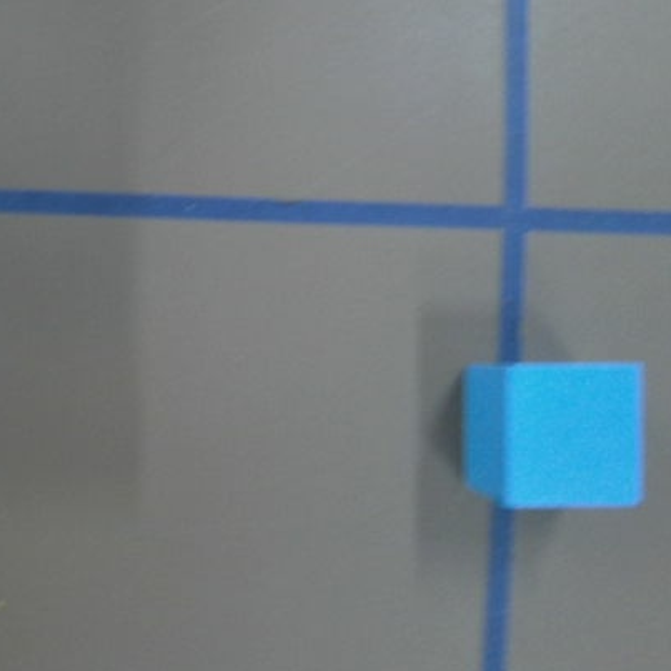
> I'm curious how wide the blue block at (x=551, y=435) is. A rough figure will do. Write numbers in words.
Sixty-four millimetres.
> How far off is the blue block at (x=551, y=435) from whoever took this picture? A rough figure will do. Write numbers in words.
Two hundred seventy-eight millimetres.
